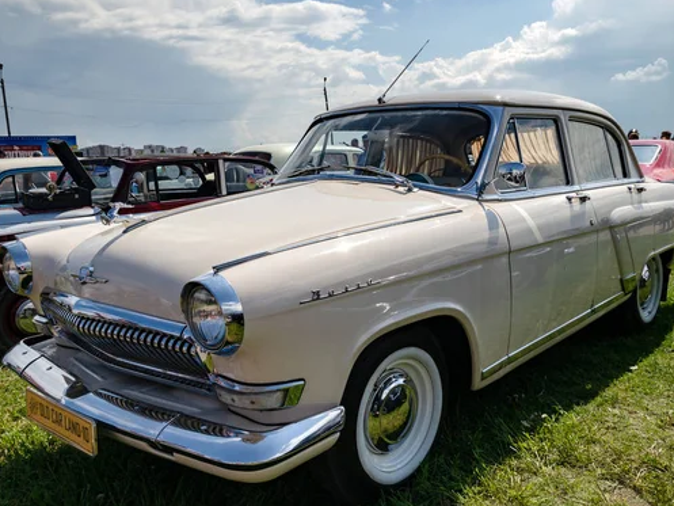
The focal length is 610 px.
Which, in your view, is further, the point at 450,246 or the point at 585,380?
the point at 585,380

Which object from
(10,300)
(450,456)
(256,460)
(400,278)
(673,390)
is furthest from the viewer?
(10,300)

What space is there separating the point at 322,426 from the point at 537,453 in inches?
49.9

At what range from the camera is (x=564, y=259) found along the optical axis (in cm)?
306

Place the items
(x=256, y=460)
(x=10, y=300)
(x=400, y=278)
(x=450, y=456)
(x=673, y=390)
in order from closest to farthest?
1. (x=256, y=460)
2. (x=400, y=278)
3. (x=450, y=456)
4. (x=673, y=390)
5. (x=10, y=300)

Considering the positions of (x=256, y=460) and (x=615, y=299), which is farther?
(x=615, y=299)

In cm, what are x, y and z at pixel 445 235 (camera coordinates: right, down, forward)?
(43, -7, 243)

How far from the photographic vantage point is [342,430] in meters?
2.11

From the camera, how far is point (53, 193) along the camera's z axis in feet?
17.3

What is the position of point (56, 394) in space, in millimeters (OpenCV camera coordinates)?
(-1045, 526, 2318)

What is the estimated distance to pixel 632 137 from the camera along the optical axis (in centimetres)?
1265

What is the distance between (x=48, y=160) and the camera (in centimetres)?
639

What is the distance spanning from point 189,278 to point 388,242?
0.72 m

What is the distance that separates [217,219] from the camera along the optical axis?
104 inches

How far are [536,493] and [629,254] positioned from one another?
194cm

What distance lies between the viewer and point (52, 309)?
2.72m

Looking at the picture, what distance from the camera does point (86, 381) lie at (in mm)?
2387

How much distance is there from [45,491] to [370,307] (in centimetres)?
159

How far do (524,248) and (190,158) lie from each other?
396 cm

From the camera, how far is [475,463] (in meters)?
2.64

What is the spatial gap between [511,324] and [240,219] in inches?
50.9

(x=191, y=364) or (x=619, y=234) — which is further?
(x=619, y=234)

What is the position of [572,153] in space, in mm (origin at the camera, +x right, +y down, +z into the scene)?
(1360, -571, 3477)
